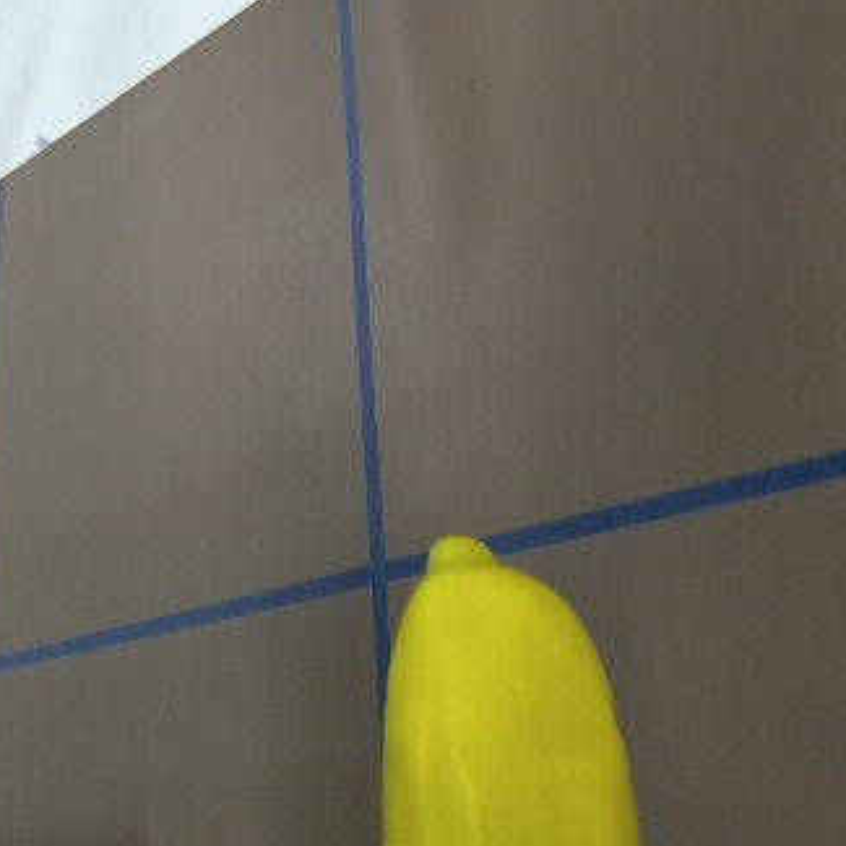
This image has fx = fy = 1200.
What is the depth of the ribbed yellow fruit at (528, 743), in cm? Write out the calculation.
Actual size ≈ 3.6 cm
Edge pixels: (386, 743), (623, 743)
Size in pixels = 623 - 386 = 237 px
Distance = focal length * actual size / size in pixels = 1200 * 3.6 / 237 = 18.2 cm
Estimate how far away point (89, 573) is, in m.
0.781
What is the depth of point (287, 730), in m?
0.622
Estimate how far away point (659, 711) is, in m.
0.483
